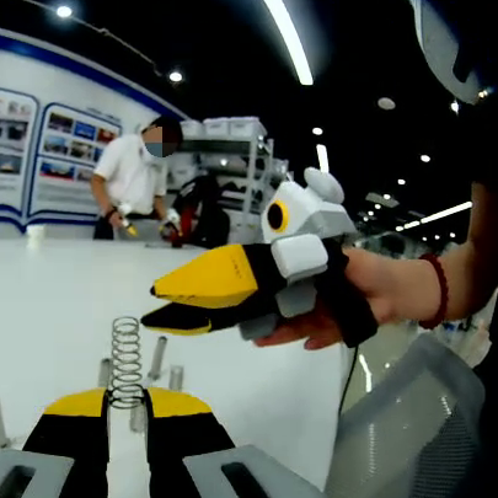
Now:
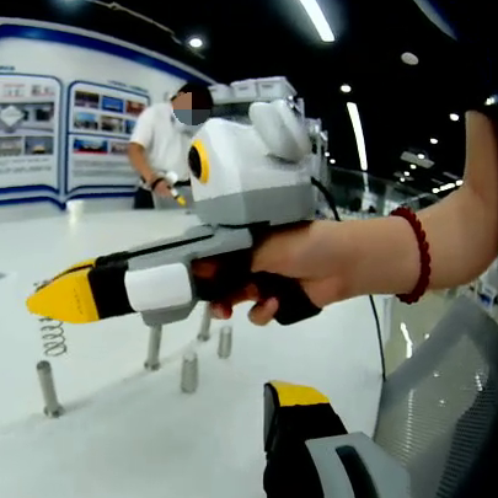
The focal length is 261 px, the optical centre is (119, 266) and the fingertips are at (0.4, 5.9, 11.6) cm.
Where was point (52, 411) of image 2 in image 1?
[0, 444]
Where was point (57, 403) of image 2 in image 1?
[5, 437]
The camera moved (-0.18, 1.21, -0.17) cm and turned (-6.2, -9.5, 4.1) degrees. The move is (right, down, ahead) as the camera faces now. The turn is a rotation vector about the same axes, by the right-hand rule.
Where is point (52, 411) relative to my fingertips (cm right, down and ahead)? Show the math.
Same point in image 1: (0, 444)
Lens distortion: too large to triangulate
Depth ≈ 19.1 cm
Right of the camera ≈ -5.7 cm
Down from the camera ≈ 12.3 cm
Offset = (right, down, depth) - fingertips = (-5.7, 12.3, 19.1) - (0.4, 5.9, 11.6) = (-6.1, 6.4, 7.5) cm
Between the fingers? no
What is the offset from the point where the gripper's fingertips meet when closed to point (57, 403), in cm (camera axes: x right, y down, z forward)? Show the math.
Same point in image 1: (5, 437)
Lens distortion: too large to triangulate
Depth ≈ 19.1 cm
Right of the camera ≈ -5.2 cm
Down from the camera ≈ 11.5 cm
Offset = (right, down, depth) - fingertips = (-5.2, 11.5, 19.1) - (0.4, 5.9, 11.6) = (-5.6, 5.6, 7.5) cm
Between the fingers? no
